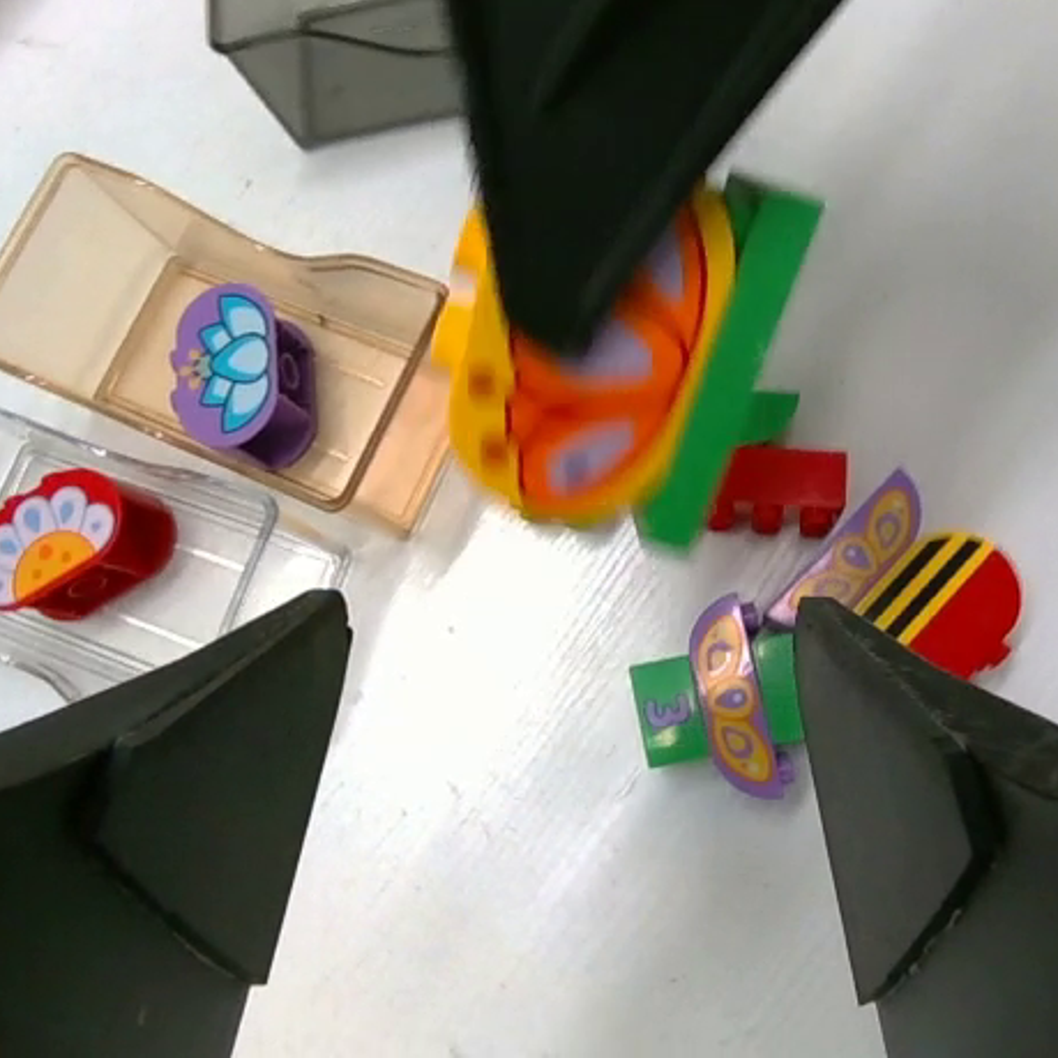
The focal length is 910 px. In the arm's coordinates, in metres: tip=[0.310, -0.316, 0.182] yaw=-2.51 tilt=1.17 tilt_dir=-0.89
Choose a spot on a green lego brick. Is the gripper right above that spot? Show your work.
Green lego brick: at (787, 217)
Where the gripper would land: (635, 689)
Offset right in the picture ≈ 0.037 m
Offset up in the picture ≈ 0.056 m
Picture right, in the arm's axes = (cos(yaw), sin(yaw)) = (cos(-2.51), sin(-2.51)) = (-0.807, -0.590)
Picture up, in the arm's axes = (-sin(yaw), cos(yaw)) = (0.590, -0.807)
Move = offset right · picture right + offset up · picture up = 0.037 · (-0.807, -0.590) + 0.056 · (0.590, -0.807) = (0.003, -0.067) m
Goal = tip + move = (0.310, -0.316) + (0.003, -0.067) = (0.313, -0.383) m
Distance to move = √(0.003² + (-0.067)²) = 0.067 m
Lined up (within 0.02 m)? 0.067 ≥ 0.02, so no
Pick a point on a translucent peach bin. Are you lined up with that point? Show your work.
Translucent peach bin: at (95, 275)
Where the gripper would land: (635, 689)
Offset right in the picture ≈ -0.207 m
Offset up in the picture ≈ 0.159 m
Picture right, in the arm's axes = (cos(yaw), sin(yaw)) = (cos(-2.51), sin(-2.51)) = (-0.807, -0.590)
Picture up, in the arm's axes = (-sin(yaw), cos(yaw)) = (0.590, -0.807)
Move = offset right · picture right + offset up · picture up = -0.207 · (-0.807, -0.590) + 0.159 · (0.590, -0.807) = (0.261, -0.006) m
Goal = tip + move = (0.310, -0.316) + (0.261, -0.006) = (0.571, -0.322) m
Distance to move = √(0.261² + (-0.006)²) = 0.261 m
Lined up (within 0.02 m)? 0.261 ≥ 0.02, so no
